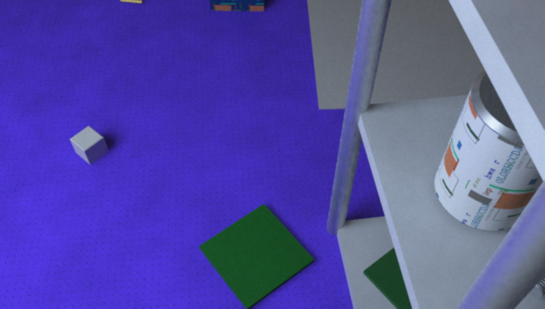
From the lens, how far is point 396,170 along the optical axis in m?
0.45

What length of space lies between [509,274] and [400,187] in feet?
0.70

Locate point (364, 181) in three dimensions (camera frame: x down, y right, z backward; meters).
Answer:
(0.035, 0.120, -0.714)

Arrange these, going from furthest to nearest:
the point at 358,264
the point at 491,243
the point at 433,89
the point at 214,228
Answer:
1. the point at 433,89
2. the point at 214,228
3. the point at 358,264
4. the point at 491,243

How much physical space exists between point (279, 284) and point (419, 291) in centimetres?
25.6

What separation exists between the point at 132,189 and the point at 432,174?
0.41 m

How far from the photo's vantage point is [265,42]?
0.88 metres

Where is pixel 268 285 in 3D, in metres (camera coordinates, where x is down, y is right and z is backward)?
(0.148, -0.005, -0.618)

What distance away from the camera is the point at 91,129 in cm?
72.7

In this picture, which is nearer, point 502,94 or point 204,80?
point 502,94

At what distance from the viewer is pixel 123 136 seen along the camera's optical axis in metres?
0.76

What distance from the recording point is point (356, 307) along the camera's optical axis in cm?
59.4

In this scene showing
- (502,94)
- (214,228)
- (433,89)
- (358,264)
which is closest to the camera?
(502,94)

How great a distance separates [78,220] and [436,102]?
1.475 feet

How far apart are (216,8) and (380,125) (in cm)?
52.9

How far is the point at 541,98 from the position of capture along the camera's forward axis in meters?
0.22

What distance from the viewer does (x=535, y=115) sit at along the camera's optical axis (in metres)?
0.21

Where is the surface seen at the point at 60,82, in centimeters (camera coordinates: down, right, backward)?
(-10.8, -32.0, -82.4)

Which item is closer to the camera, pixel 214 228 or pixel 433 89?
pixel 214 228

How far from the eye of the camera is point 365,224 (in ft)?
2.15

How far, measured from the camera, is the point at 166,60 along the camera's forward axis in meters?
0.85

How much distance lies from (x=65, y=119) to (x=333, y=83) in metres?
0.39

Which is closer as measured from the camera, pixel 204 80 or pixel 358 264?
pixel 358 264
